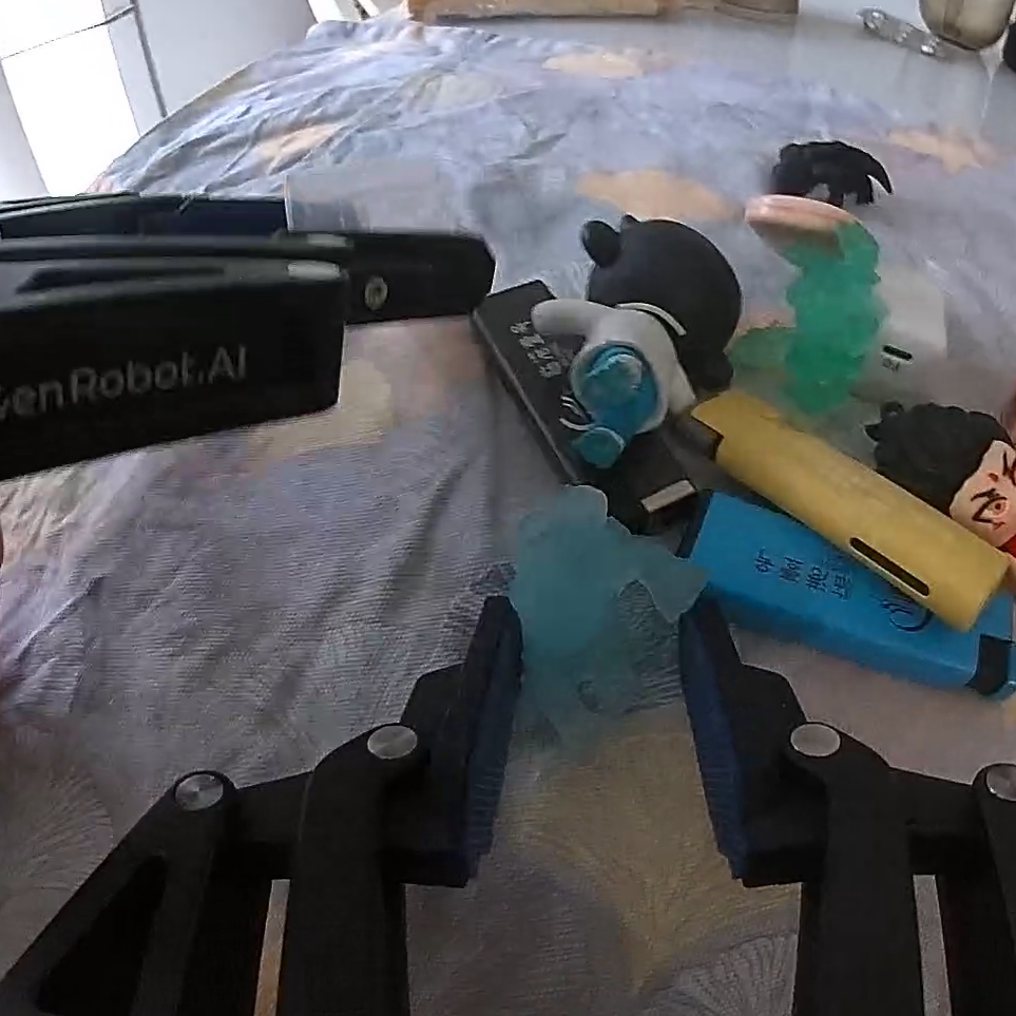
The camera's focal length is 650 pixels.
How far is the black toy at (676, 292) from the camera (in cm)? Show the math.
Physical size ≈ 4.4 cm
Edges: (591, 220), (730, 338)
Size in pixels = sqrt((730 - 591)^2 + (338 - 220)^2) = 182 px
Distance from the camera = focal length * physical size / size in pixels = 650 * 4.4 / 182 = 15.7 cm
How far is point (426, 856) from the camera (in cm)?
6.2
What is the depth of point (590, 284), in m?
0.152
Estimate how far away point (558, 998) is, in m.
0.083
